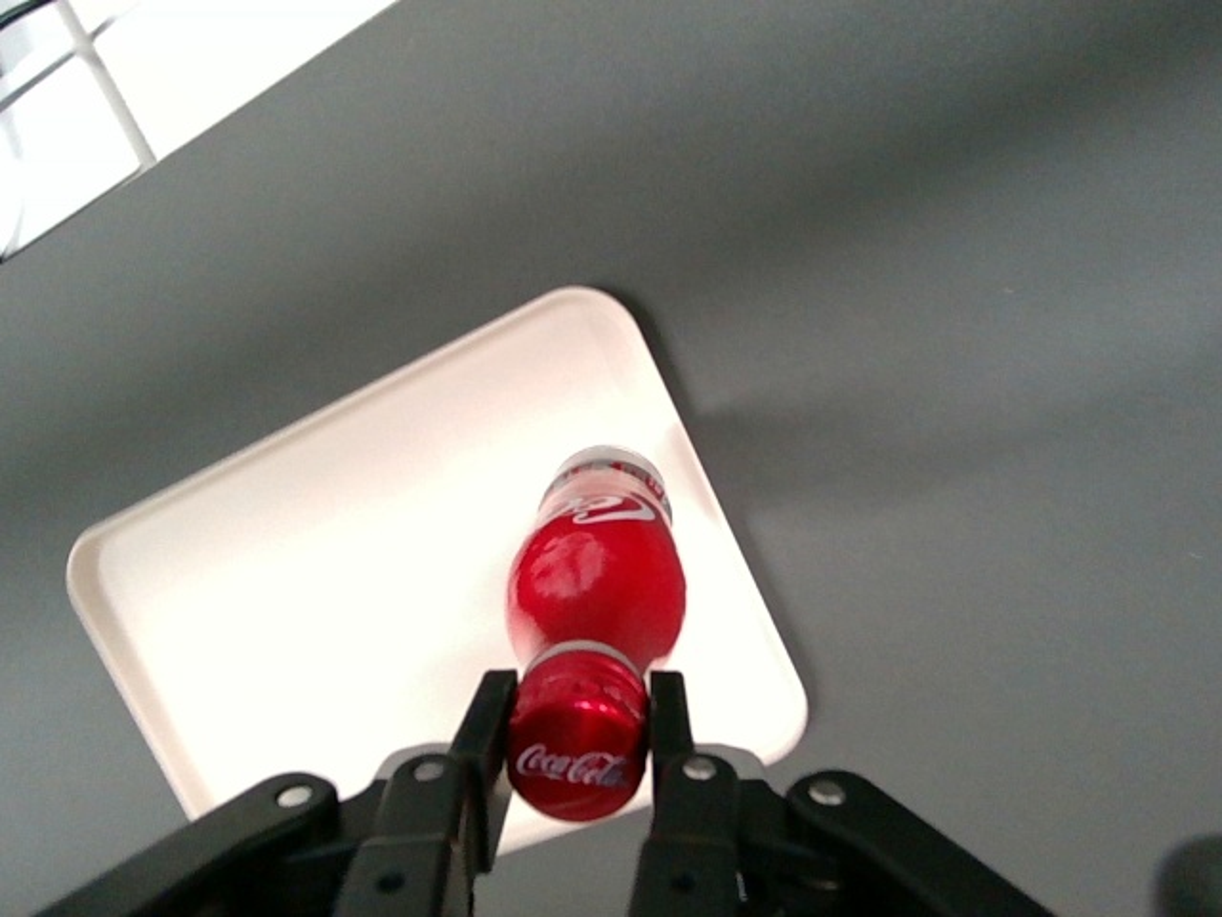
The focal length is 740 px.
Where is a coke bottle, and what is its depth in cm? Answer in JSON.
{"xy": [596, 574], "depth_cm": 17.7}
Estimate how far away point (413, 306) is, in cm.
37.1
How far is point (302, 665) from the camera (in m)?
0.409
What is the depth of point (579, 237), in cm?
35.5
